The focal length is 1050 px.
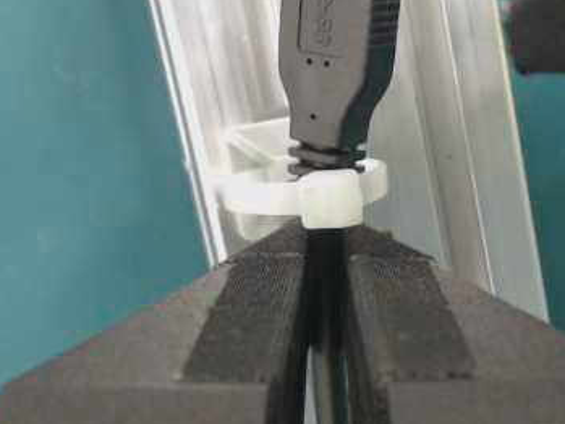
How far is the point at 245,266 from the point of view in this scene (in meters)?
0.129

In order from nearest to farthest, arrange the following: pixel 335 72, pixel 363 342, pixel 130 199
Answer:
pixel 363 342
pixel 335 72
pixel 130 199

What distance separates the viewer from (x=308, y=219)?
5.32 inches

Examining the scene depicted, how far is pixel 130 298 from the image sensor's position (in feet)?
0.694

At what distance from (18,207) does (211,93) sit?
1.86 inches

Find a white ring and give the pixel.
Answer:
[298, 186]

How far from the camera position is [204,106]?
0.609 ft

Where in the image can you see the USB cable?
(335,38)

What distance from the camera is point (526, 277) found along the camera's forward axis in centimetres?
19.9

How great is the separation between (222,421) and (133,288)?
12.6cm

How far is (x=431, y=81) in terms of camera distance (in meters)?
0.190

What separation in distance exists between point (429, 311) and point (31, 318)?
118mm

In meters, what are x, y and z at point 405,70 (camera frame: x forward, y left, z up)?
(0.188, -0.022, 0.025)

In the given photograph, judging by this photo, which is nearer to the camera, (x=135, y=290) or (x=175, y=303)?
(x=175, y=303)

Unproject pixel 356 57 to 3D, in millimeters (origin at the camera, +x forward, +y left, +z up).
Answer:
(126, -9, 19)

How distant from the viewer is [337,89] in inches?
5.11

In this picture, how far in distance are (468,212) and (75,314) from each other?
8.0 centimetres

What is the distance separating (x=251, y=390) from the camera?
0.305 feet

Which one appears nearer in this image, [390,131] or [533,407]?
[533,407]
